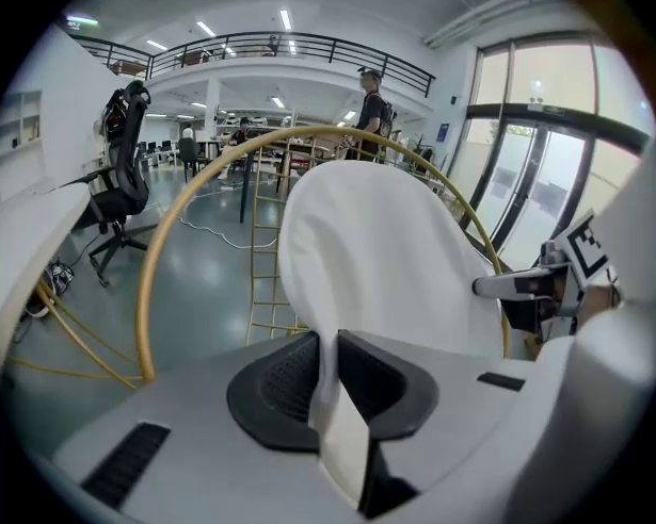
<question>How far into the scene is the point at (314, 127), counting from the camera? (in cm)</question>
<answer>19.5</answer>
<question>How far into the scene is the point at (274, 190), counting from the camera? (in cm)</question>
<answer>232.7</answer>
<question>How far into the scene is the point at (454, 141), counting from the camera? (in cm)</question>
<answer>227.7</answer>
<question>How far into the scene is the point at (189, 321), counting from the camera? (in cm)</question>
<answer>55.0</answer>
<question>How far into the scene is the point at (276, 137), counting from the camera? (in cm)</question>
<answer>17.6</answer>
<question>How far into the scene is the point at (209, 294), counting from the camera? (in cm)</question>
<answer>68.8</answer>
